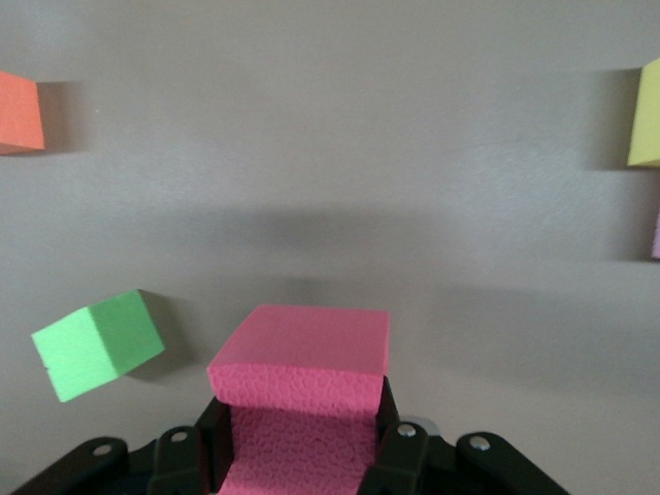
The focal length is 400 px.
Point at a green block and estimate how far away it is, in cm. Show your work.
Location: (106, 337)
Edges: (81, 308), (114, 377)
Size in the image = sqrt((114 - 81)^2 + (377 - 308)^2) = 76 px
Physical size ≈ 5.8 cm
Distance = focal length * physical size / size in the image = 400 * 5.8 / 76 = 30.5 cm
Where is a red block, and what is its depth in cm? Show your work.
Location: (22, 131)
Edges: (22, 77), (22, 152)
Size in the image = 152 - 77 = 75 px
Physical size ≈ 6.4 cm
Distance = focal length * physical size / size in the image = 400 * 6.4 / 75 = 34.1 cm
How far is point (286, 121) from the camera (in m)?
0.311
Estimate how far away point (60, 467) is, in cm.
9.9
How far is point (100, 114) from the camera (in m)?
0.345
